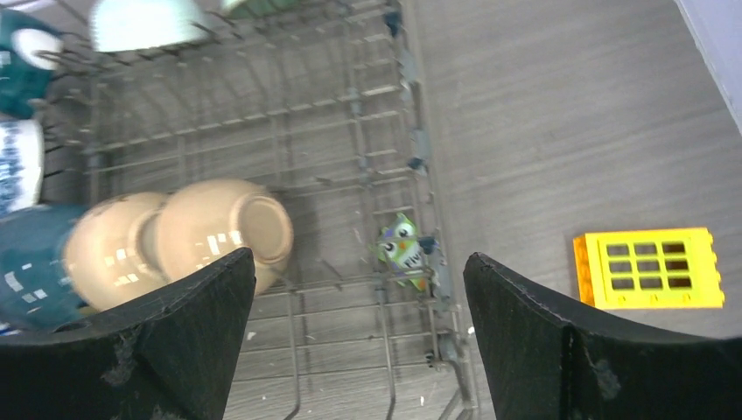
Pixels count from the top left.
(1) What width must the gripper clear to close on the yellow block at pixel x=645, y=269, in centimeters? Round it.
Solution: 7 cm.
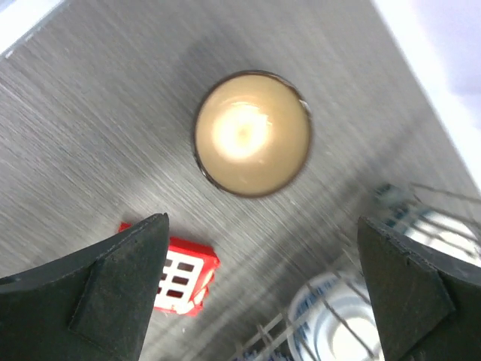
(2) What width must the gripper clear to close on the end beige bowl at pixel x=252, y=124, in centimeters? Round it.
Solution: 11 cm.
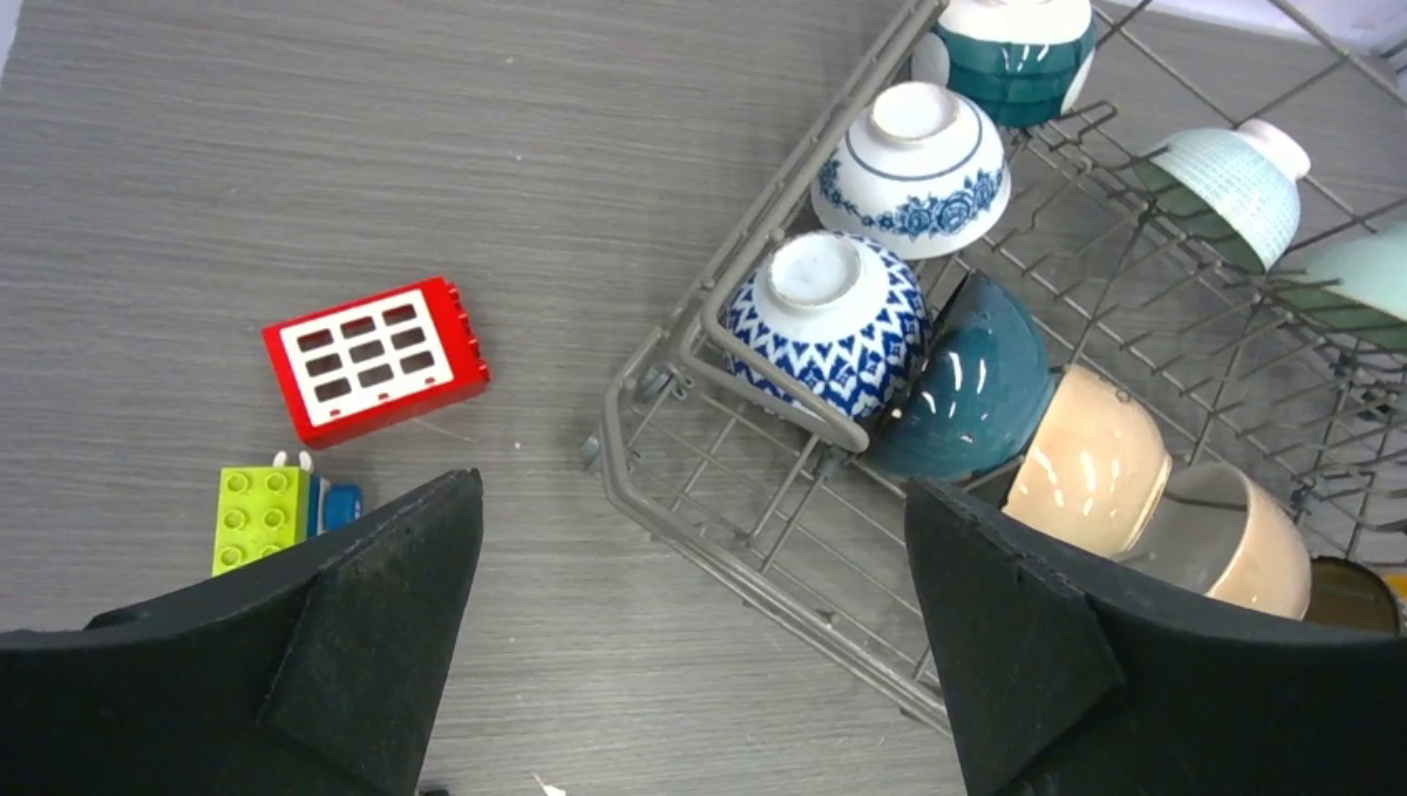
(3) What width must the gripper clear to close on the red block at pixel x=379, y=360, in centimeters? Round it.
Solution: 7 cm.
